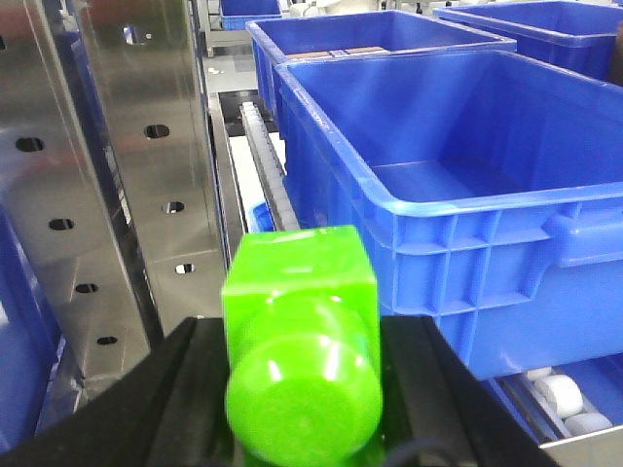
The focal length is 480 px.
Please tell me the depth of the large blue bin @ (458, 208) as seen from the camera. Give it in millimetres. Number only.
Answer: 267
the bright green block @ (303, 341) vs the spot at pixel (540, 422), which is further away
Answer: spot at pixel (540, 422)
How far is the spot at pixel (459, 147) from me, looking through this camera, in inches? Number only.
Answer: 27.8
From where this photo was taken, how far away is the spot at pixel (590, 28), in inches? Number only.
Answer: 41.5
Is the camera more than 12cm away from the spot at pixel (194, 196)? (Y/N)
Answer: Y
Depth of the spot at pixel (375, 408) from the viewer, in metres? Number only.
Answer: 0.085
